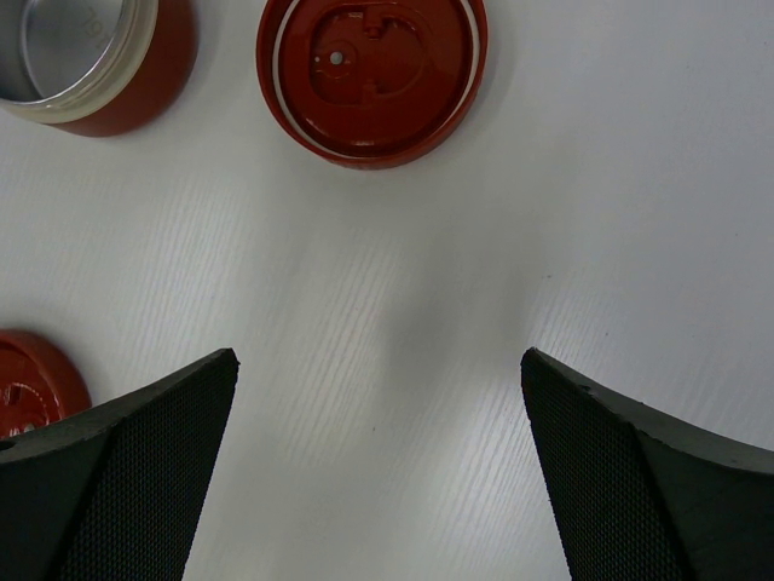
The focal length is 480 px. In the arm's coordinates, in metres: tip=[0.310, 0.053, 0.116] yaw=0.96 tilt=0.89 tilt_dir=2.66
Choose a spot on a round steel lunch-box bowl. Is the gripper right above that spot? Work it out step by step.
Round steel lunch-box bowl: at (65, 61)
Where the gripper would land: (409, 334)
Gap right in the image ≈ -0.203 m
Gap up in the image ≈ 0.157 m
Image right, in the arm's axes = (cos(yaw), sin(yaw)) = (cos(0.96), sin(0.96)) = (0.574, 0.819)
Image up, in the arm's axes = (-sin(yaw), cos(yaw)) = (-0.819, 0.574)
Move = gap right × image right + gap up × image up = -0.203 × (0.574, 0.819) + 0.157 × (-0.819, 0.574) = (-0.245, -0.076) m
Target = tip + move = (0.310, 0.053) + (-0.245, -0.076) = (0.065, -0.023) m
Length of the move = √((-0.245)² + (-0.076)²) = 0.257 m
Lined up (within 0.02 m)? 0.257 ≥ 0.02, so no
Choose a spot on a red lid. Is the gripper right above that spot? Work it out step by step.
Red lid: at (369, 81)
Where the gripper would land: (409, 334)
Gap right in the image ≈ -0.020 m
Gap up in the image ≈ 0.131 m
Image right, in the arm's axes = (cos(yaw), sin(yaw)) = (cos(0.96), sin(0.96)) = (0.574, 0.819)
Image up, in the arm's axes = (-sin(yaw), cos(yaw)) = (-0.819, 0.574)
Move = gap right × image right + gap up × image up = -0.020 × (0.574, 0.819) + 0.131 × (-0.819, 0.574) = (-0.119, 0.059) m
Target = tip + move = (0.310, 0.053) + (-0.119, 0.059) = (0.191, 0.112) m
Length of the move = √((-0.119)² + 0.059²) = 0.133 m
Lined up (within 0.02 m)? 0.133 ≥ 0.02, so no
